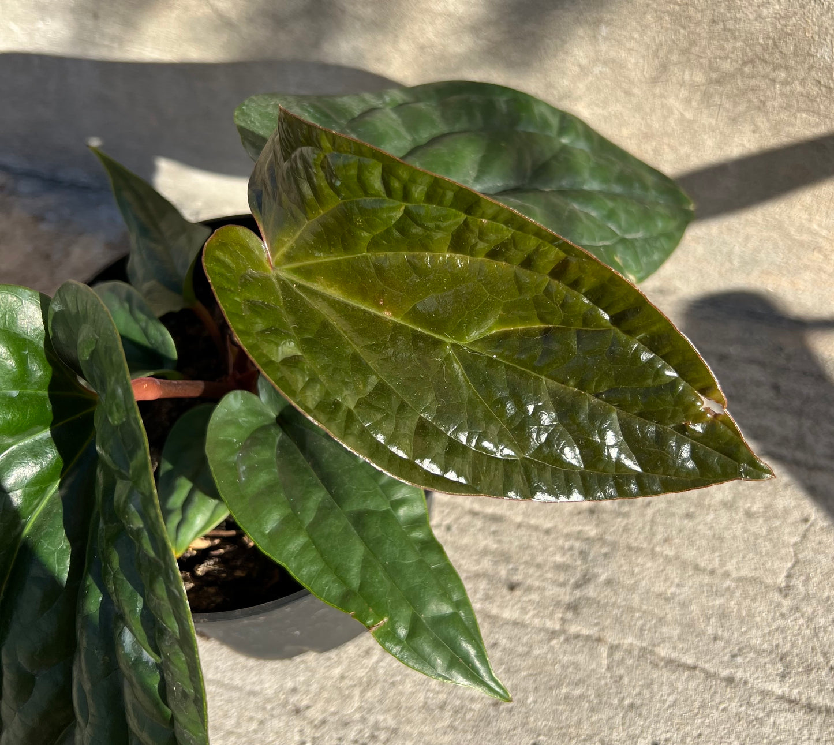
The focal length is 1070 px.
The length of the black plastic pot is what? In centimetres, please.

16 cm

